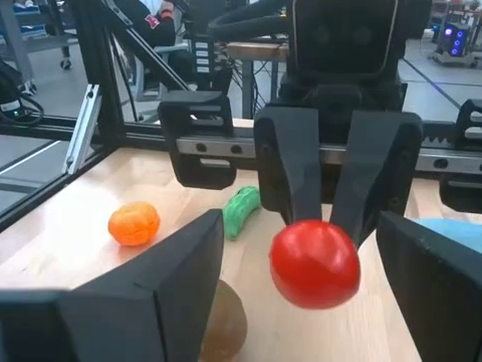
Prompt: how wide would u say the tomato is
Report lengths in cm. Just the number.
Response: 2.5

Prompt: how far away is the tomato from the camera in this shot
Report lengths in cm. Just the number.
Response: 8.9

